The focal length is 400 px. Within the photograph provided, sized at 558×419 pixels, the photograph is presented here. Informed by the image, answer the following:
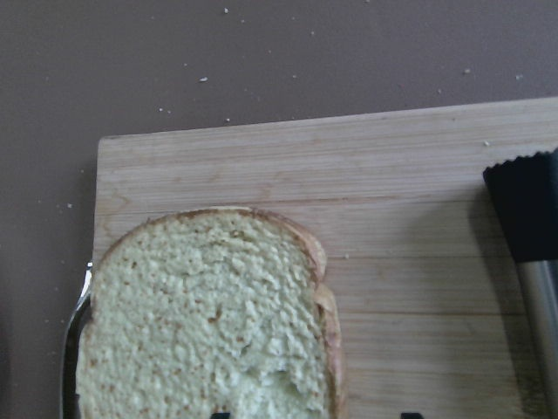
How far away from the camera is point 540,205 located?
0.452ft

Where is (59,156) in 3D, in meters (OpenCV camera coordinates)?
(-0.127, -0.030, 0.232)

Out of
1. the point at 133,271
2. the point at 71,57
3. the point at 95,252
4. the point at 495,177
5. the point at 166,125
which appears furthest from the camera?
the point at 71,57

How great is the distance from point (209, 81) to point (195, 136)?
0.04m

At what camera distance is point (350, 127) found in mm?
182

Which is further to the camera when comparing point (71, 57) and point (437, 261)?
point (71, 57)

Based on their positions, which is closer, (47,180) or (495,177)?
(495,177)

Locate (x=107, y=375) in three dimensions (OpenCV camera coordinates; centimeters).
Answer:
(-7.3, 7.1, 17.1)

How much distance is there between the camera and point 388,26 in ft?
0.66

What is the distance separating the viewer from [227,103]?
0.703 ft

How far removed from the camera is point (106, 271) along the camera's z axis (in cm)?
17.6

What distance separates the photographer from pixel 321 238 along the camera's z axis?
0.583ft

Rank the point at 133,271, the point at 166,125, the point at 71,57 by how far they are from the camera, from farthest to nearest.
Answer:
the point at 71,57
the point at 166,125
the point at 133,271

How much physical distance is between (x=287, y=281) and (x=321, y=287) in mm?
14

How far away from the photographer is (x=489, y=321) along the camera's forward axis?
0.16m

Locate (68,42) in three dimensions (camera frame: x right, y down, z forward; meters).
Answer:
(-0.128, -0.100, 0.243)

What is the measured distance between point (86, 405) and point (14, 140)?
162 mm

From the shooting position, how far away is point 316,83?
0.672ft

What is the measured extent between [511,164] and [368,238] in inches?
2.40

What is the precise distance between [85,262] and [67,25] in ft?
0.48

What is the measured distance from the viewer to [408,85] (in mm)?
194

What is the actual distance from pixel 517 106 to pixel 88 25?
23.6 centimetres

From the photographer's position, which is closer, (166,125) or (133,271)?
(133,271)
